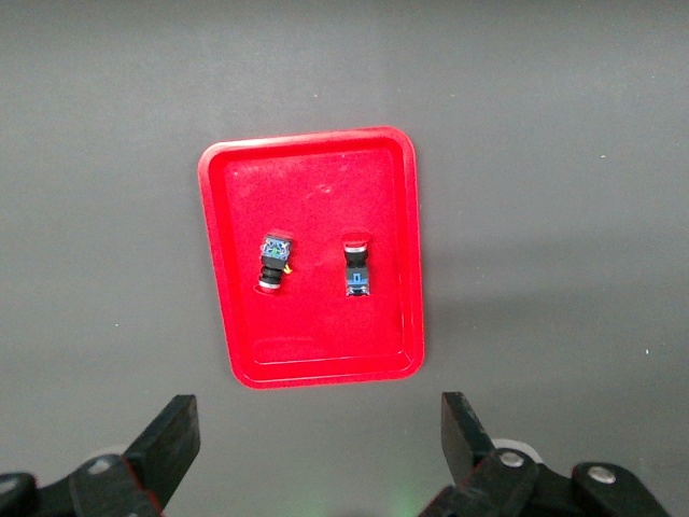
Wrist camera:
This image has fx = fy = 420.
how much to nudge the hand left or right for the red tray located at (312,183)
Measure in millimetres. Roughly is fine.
Close to 36 mm to the left.
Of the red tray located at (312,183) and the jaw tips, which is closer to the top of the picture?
The red tray located at (312,183) is nearer the top of the picture than the jaw tips.
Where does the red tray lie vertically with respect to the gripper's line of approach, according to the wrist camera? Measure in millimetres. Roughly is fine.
Target offset 131 mm up.
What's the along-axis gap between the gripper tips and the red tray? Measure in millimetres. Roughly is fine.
388 mm.
